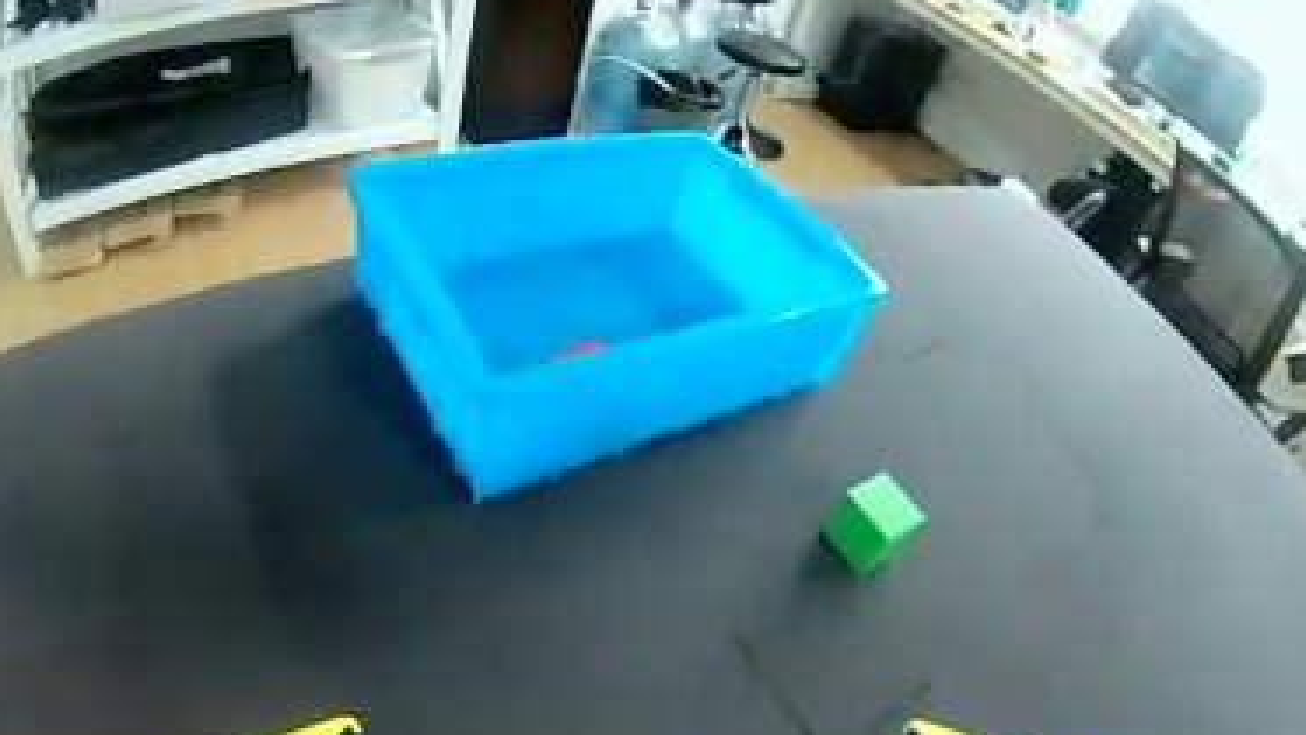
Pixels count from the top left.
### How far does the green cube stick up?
2.9 cm.

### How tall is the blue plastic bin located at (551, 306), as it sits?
7.3 cm.

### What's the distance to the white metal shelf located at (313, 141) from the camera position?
154.3 cm.

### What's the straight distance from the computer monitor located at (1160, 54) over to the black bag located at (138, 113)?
309.0 cm.

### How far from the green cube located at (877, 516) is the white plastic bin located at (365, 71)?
169.4 cm.

